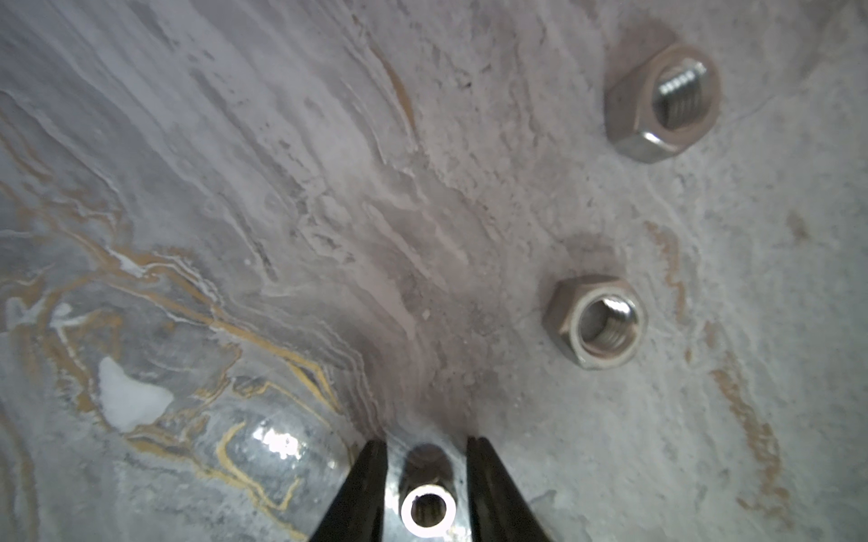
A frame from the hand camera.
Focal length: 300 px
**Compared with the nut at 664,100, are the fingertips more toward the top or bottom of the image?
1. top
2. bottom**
2.

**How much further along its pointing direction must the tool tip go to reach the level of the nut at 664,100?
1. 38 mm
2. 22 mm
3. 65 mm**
1.

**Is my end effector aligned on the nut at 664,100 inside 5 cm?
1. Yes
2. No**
2.

